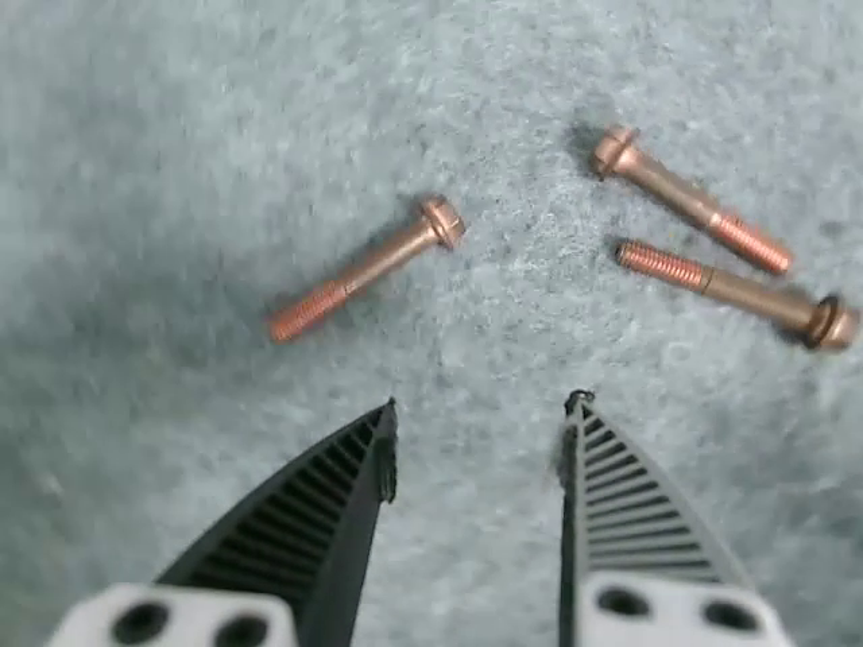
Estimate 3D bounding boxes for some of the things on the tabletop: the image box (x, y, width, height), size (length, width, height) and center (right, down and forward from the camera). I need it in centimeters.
1. copper bolt: [270, 197, 195, 145], [7.4, 1.6, 1.5], [-2.4, -1.7, 20.6] cm

